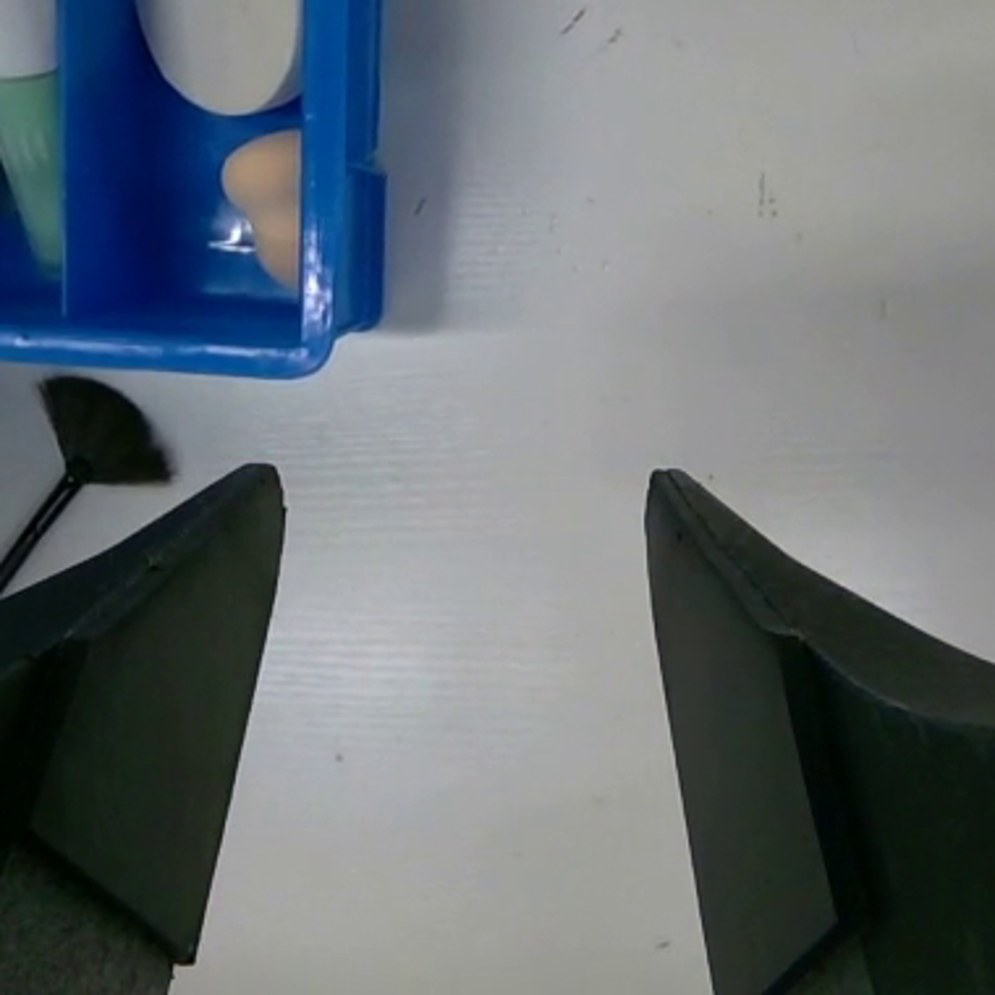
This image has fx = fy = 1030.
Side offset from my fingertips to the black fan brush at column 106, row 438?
Left 14.1 cm
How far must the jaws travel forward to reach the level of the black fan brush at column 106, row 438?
14.0 cm
